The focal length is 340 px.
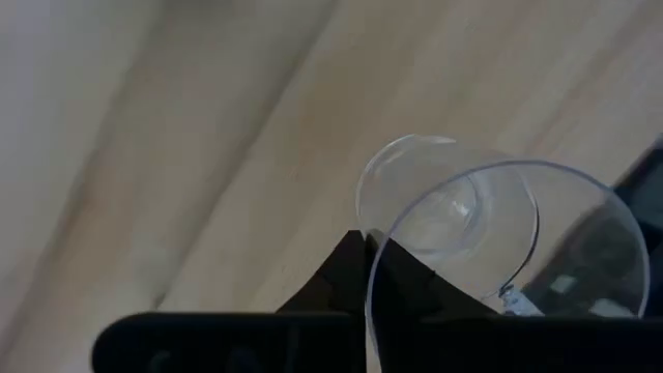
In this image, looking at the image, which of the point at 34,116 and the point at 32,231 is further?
the point at 32,231

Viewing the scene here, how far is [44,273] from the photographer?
0.744 feet

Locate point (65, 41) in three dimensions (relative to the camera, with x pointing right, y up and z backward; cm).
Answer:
(-14.7, 8.1, -18.2)

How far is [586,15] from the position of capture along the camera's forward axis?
171 mm

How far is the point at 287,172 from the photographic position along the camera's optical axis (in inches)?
7.09

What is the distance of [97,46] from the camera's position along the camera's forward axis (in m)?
0.184

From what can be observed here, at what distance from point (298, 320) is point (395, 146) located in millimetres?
157

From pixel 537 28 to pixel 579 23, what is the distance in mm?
24

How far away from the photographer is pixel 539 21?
0.555 ft

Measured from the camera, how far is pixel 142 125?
7.95 inches

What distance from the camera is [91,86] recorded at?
0.626ft

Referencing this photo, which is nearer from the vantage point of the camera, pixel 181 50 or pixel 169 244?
pixel 181 50

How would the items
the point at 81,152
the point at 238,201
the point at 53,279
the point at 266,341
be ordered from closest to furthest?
the point at 266,341 → the point at 238,201 → the point at 81,152 → the point at 53,279

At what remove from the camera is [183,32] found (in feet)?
0.616

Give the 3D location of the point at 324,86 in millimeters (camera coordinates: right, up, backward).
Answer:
(-5, 51, -167)

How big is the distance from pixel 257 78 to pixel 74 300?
0.206 meters

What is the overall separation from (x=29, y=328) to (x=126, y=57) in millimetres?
210
